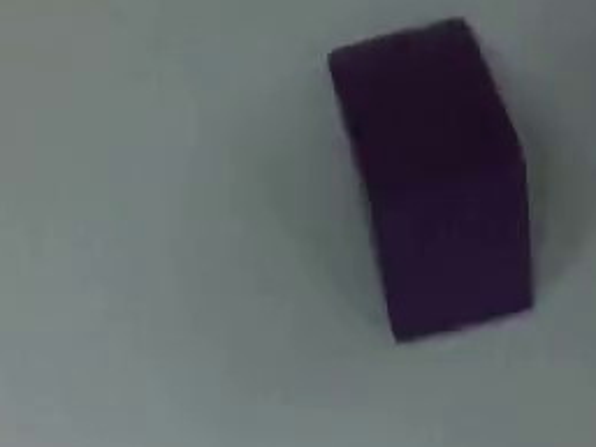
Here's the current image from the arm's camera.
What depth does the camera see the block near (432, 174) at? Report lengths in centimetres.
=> 25.1 centimetres
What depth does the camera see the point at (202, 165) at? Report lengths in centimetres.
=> 28.6 centimetres
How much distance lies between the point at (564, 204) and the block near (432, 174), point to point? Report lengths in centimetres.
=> 4.7 centimetres
